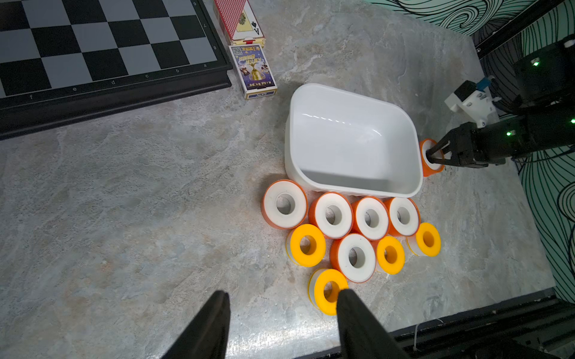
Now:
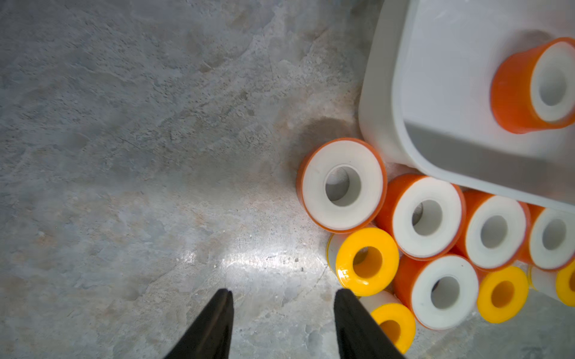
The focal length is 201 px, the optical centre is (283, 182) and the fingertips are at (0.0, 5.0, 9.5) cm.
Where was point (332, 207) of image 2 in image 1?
[282, 215]
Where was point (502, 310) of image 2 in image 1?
[394, 264]
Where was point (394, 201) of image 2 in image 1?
[313, 208]
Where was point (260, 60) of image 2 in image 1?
[234, 151]
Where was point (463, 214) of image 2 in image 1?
[351, 209]
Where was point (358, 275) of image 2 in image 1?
[304, 254]
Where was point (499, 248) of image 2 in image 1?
[378, 227]
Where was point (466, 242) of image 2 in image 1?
[358, 225]
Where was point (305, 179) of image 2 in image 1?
[265, 202]
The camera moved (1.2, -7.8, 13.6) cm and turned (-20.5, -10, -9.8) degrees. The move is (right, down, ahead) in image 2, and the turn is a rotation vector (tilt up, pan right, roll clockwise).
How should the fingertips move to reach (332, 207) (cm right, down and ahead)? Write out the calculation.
In image 1: (282, 215)
Lens distortion: small
With the camera's turn undone = (282, 215) rotated by (20.5, 10, 9.8) degrees = (318, 145)
Parallax in y = 145 − 207 = -62 px
Pixels from centre = 145 − 182 = -37 px
Depth = (focal length × move down − pixels from centre × move ahead) ÷ parallax = (201 × (-7.8) − (-37) × 13.6) ÷ (-62) = (-1567.8 − (-503.2)) ÷ (-62) = -1064.6 ÷ (-62) = 17.2 cm
Right of the camera ≈ 4.2 cm
Down from the camera ≈ 2.0 cm
Offset = (right, down, depth) − fingertips = (4.2, 2.0, 17.2) − (0.0, 5.0, 9.5) = (4.2, -3.0, 7.7) cm
Would closing now pinch that exact spot? no
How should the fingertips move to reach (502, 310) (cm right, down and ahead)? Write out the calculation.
In image 1: (394, 264)
Lens distortion: small
With the camera's turn undone = (394, 264) rotated by (20.5, 10, 9.8) degrees = (421, 213)
Parallax in y = 213 − 310 = -97 px
Pixels from centre = 213 − 182 = 31 px
Depth = (focal length × move down − pixels from centre × move ahead) ÷ parallax = (201 × (-7.8) − 31 × 13.6) ÷ (-97) = (-1567.8 − 421.6) ÷ (-97) = -1989.4 ÷ (-97) = 20.5 cm
Right of the camera ≈ 22.4 cm
Down from the camera ≈ 12.2 cm
Offset = (right, down, depth) − fingertips = (22.4, 12.2, 20.5) − (0.0, 5.0, 9.5) = (22.4, 7.2, 11.0) cm
Would closing now pinch that exact spot? no
